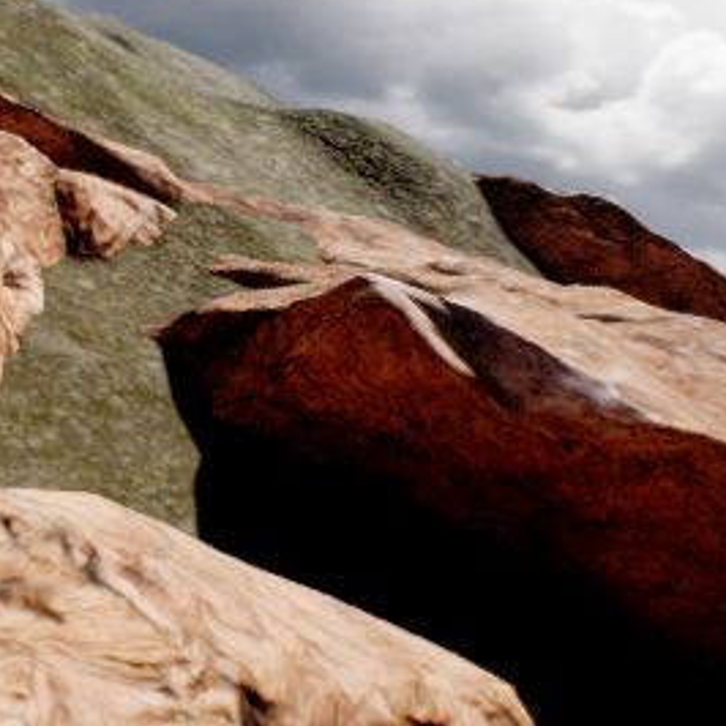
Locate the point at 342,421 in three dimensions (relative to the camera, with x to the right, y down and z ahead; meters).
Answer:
(-0.69, 1.49, 23.98)

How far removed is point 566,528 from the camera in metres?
23.8

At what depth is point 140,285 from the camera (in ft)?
98.0

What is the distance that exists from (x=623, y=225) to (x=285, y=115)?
26.5 meters

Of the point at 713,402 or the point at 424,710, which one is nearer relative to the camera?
the point at 424,710

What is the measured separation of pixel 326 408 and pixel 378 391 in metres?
1.64

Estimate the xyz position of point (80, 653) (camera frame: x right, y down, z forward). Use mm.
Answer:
(-3586, 3619, 10965)

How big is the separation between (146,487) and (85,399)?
3.44 m

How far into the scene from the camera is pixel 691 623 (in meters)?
24.2

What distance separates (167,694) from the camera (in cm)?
1118

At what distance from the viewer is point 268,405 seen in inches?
960

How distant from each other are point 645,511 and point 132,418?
12.6m

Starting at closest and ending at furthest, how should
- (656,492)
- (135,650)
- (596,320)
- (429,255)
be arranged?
(135,650)
(656,492)
(596,320)
(429,255)

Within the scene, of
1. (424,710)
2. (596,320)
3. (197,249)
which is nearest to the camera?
(424,710)

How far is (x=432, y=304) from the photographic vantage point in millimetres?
23347

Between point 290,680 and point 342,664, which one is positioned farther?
point 342,664

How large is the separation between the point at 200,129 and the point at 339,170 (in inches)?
447

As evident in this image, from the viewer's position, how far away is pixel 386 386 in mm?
22907

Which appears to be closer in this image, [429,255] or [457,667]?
[457,667]

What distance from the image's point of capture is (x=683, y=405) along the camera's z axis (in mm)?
26153

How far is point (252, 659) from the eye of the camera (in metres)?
13.0

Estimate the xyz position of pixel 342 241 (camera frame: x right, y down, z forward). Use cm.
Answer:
(-124, -638, 4517)

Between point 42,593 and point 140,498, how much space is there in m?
8.05
